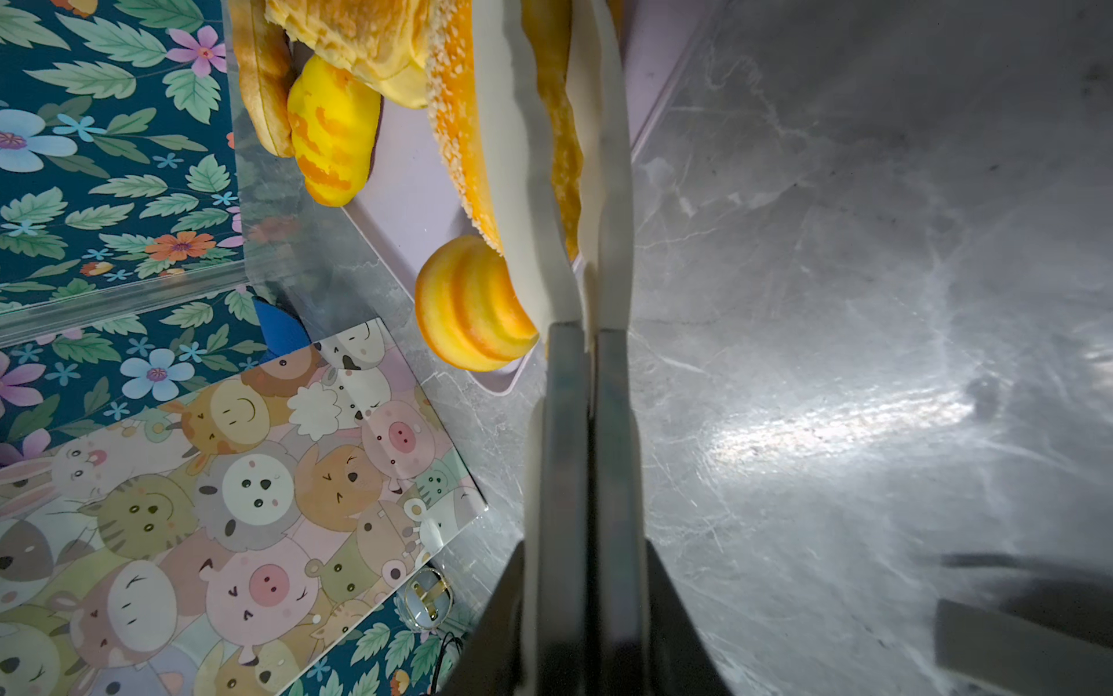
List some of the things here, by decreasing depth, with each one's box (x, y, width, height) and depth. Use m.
1. floral fabric: [282, 593, 186, 103]; 0.742 m
2. pink tray: [344, 0, 373, 395]; 0.273 m
3. cartoon animal print board: [0, 320, 486, 376]; 0.261 m
4. yellow toy bread: [287, 56, 96, 151]; 0.236 m

